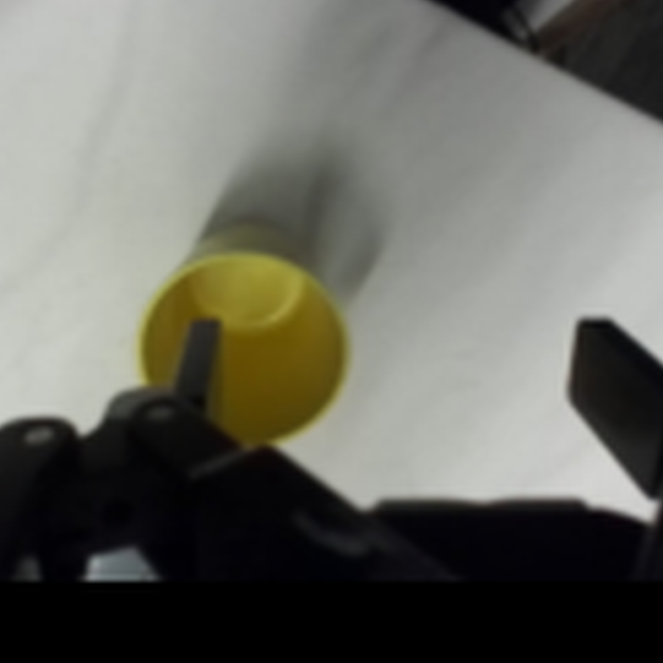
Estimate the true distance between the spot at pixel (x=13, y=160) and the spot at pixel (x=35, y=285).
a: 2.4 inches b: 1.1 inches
a
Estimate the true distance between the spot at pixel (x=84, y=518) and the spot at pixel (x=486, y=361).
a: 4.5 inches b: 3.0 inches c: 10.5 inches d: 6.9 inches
c
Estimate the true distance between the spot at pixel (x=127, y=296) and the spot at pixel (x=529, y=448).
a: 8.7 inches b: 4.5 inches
a
